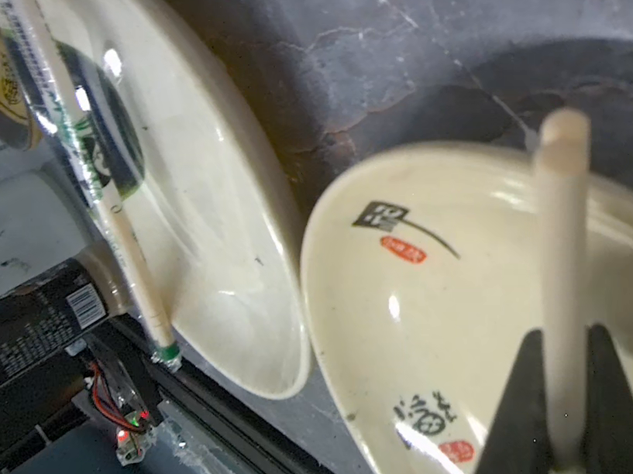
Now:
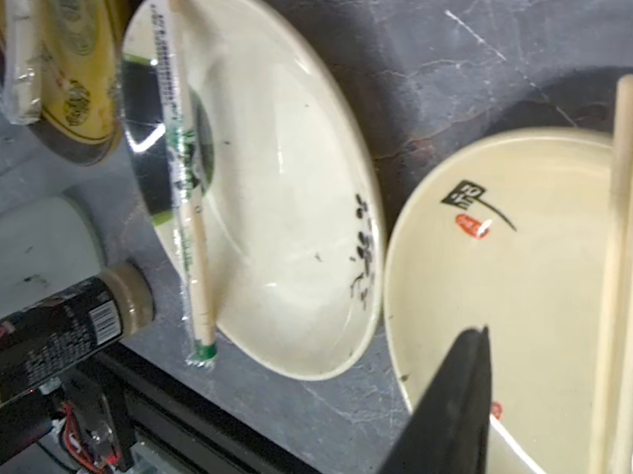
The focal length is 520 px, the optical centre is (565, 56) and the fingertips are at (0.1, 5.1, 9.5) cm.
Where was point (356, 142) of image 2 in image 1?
[256, 139]
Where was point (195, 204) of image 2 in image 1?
[110, 203]
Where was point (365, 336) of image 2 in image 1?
[305, 363]
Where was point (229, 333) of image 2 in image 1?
[186, 334]
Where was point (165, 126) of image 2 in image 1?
[52, 118]
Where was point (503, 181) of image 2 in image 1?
[426, 202]
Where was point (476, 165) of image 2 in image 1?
[380, 186]
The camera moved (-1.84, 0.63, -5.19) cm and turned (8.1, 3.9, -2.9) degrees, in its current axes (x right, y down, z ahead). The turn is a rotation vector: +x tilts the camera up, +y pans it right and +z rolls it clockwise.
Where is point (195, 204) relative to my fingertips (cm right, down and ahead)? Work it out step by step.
Same point in image 1: (110, 203)
Lens distortion: small
Without the rotation = (110, 203) rotated by (-8.1, -3.9, 2.9) degrees = (7, 272)
Parallax in x = 7 − 195 = -188 px
Pixels from centre = 7 − 565 = -558 px
Depth = (focal length × move right − pixels from centre × move ahead) ÷ parallax = (520 × (-1.84) − (-558) × (-5.19)) ÷ (-188) = (-956.8 − 2896.02) ÷ (-188) = -3852.82 ÷ (-188) = 20.5 cm
Right of the camera ≈ -14.6 cm
Down from the camera ≈ 5.4 cm
Offset = (right, down, depth) − fingertips = (-14.6, 5.4, 20.5) − (0.1, 5.1, 9.5) = (-14.7, 0.3, 11.0) cm
Between the fingers? no
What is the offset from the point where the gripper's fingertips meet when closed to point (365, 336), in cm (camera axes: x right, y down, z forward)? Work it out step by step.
Same point in image 1: (305, 363)
Lens distortion: small
Without the rotation = (305, 363) rotated by (-8.1, -3.9, 2.9) degrees = (209, 471)
Parallax in x = 209 − 365 = -156 px
Pixels from centre = 209 − 565 = -356 px
Depth = (focal length × move right − pixels from centre × move ahead) ÷ parallax = (520 × (-1.84) − (-356) × (-5.19)) ÷ (-156) = (-956.8 − 1847.64) ÷ (-156) = -2804.44 ÷ (-156) = 18.0 cm
Right of the camera ≈ -6.9 cm
Down from the camera ≈ 9.1 cm
Offset = (right, down, depth) − fingertips = (-6.9, 9.1, 18.0) − (0.1, 5.1, 9.5) = (-7.0, 4.0, 8.5) cm
Between the fingers? no
